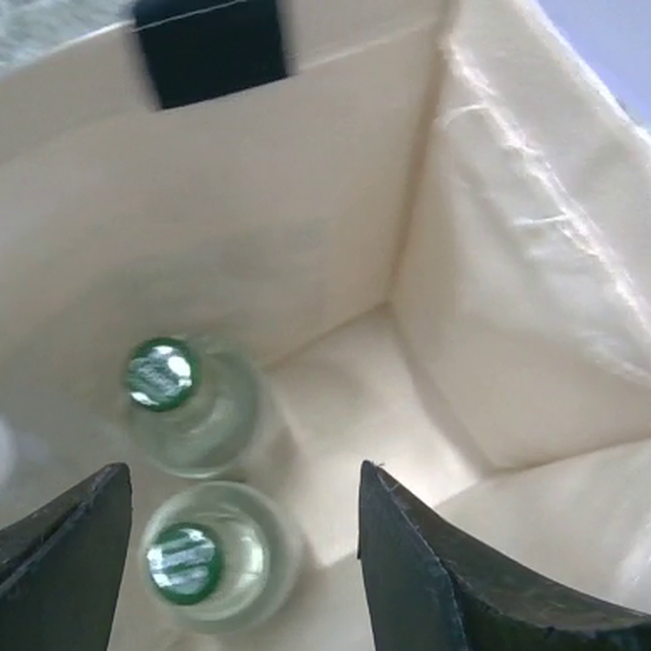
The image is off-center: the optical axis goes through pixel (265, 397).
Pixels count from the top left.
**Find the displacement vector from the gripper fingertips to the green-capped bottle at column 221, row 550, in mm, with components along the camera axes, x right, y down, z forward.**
-9, 32, 68

